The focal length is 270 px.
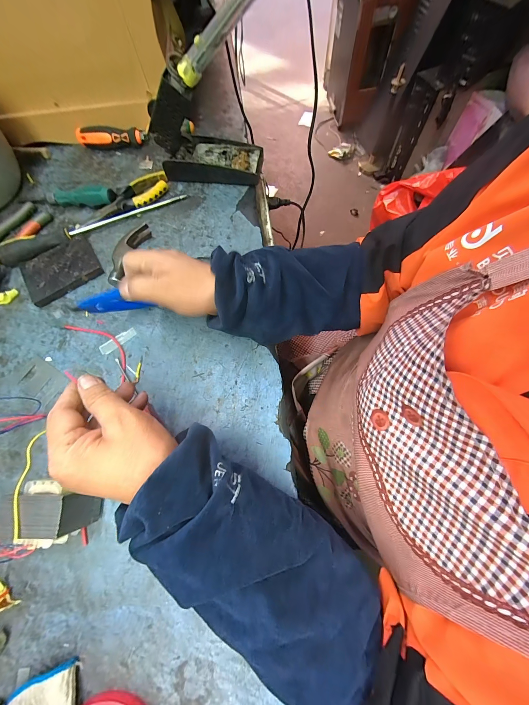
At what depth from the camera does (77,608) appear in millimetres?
278

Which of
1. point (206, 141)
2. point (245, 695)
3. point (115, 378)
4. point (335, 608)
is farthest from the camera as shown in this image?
point (206, 141)

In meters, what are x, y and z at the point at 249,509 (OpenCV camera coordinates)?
(-0.012, 0.124, 0.212)

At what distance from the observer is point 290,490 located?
0.305 metres

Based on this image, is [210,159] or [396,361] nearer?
[396,361]

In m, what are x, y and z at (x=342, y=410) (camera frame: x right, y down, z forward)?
(0.100, 0.075, 0.349)

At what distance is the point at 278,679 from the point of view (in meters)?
0.192

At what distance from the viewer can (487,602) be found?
0.509 feet

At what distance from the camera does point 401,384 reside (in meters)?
0.195

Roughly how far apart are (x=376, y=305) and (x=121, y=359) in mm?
338

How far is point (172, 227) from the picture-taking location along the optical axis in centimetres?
43.9

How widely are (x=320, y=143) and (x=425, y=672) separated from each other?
87.99 inches

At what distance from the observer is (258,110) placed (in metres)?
1.914

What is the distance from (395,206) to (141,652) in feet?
4.597

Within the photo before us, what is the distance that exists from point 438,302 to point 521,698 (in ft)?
0.746

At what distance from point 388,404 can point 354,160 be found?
6.419 ft

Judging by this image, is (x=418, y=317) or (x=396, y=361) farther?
(x=418, y=317)

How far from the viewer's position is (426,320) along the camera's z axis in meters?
0.220

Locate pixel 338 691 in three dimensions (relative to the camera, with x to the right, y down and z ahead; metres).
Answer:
(0.051, 0.234, 0.186)

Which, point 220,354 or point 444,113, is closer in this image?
point 220,354

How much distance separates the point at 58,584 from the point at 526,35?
222.2 cm

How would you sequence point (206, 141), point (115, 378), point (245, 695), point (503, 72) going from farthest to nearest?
1. point (503, 72)
2. point (206, 141)
3. point (115, 378)
4. point (245, 695)

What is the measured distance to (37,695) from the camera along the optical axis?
24.2 cm
